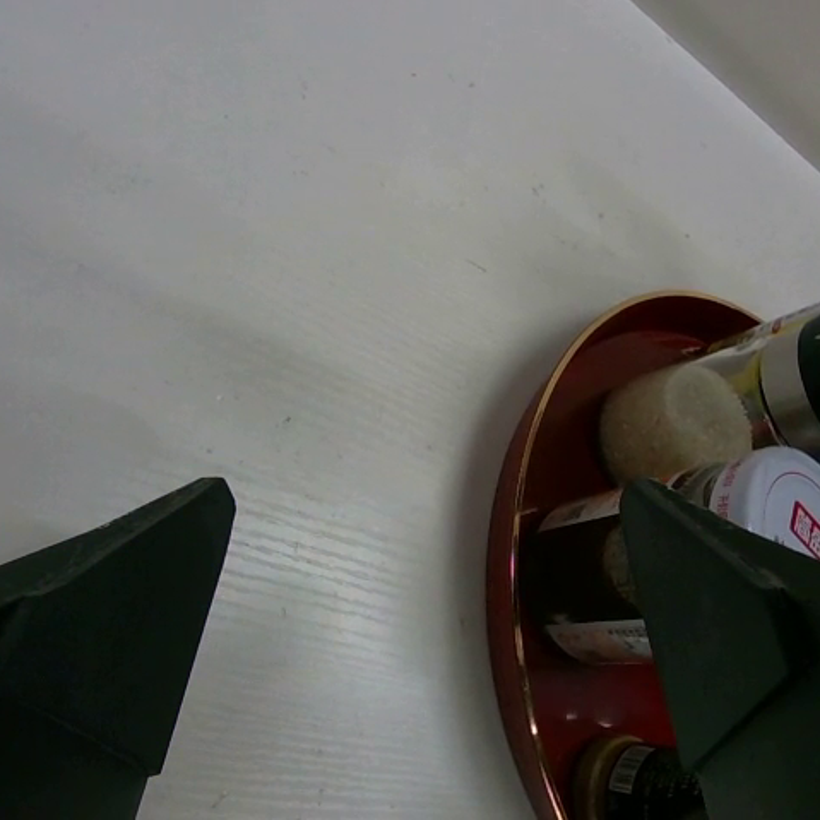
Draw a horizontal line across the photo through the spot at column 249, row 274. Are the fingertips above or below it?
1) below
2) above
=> 1
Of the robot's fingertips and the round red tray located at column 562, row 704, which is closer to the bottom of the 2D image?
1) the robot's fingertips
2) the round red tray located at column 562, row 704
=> 2
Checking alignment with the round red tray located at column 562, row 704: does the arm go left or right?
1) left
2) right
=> 2
